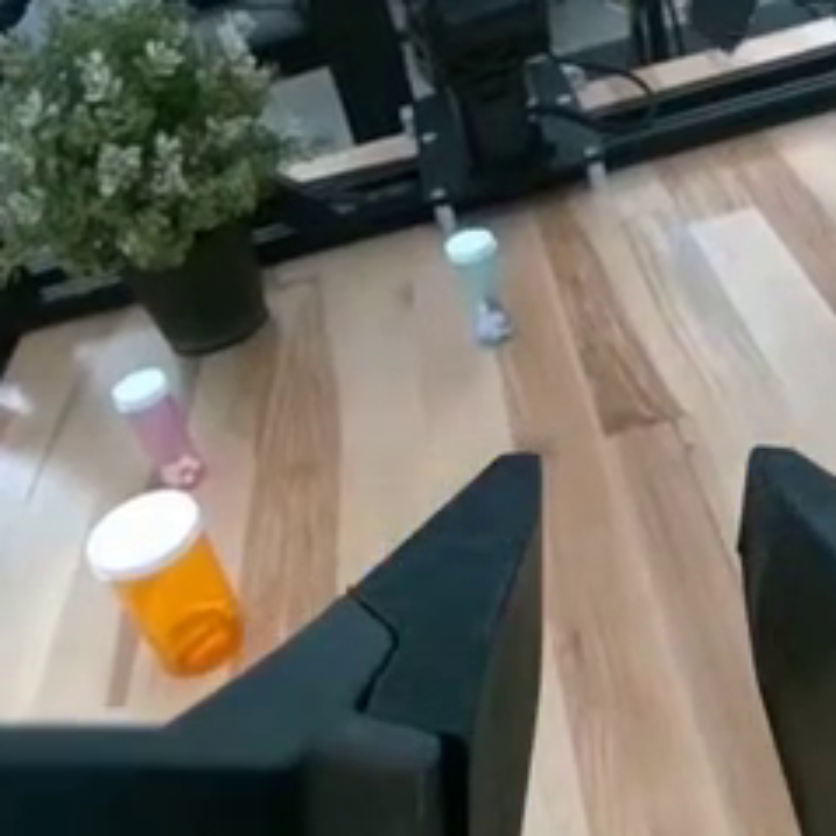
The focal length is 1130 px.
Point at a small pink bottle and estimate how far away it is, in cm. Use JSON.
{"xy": [148, 404], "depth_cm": 55.2}
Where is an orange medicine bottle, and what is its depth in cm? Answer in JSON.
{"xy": [148, 547], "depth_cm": 43.7}
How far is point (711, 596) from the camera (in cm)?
43.8
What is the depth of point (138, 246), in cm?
59.3
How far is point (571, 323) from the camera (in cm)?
63.5
